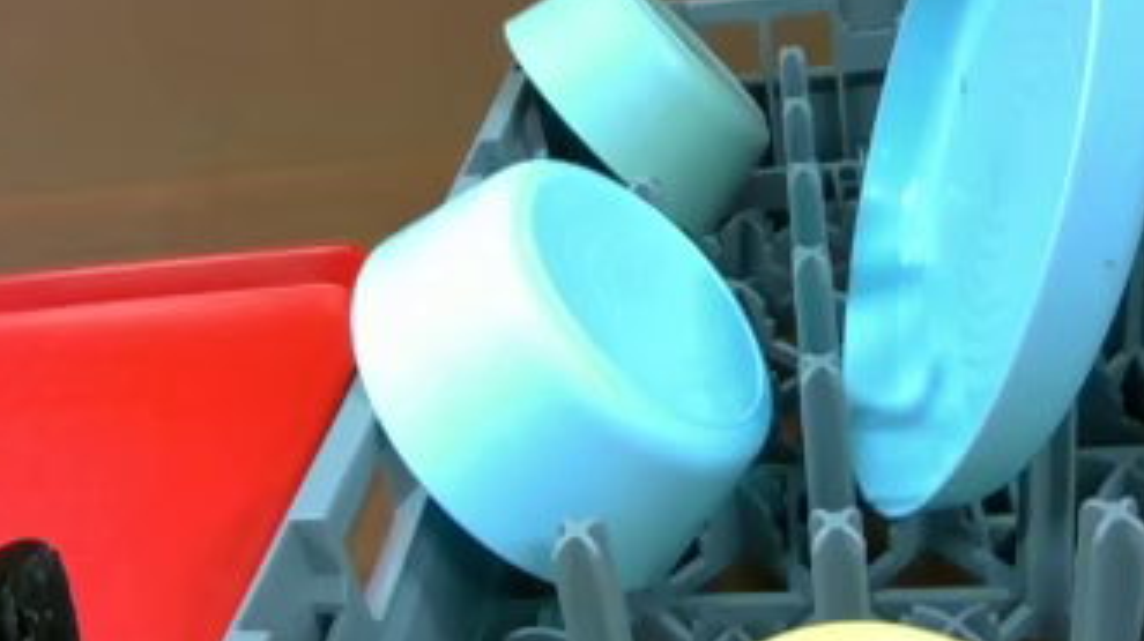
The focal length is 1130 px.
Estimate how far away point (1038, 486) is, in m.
0.27
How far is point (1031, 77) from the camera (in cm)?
30.7
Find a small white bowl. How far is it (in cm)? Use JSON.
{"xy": [563, 365], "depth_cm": 25.0}
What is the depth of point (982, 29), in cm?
34.5
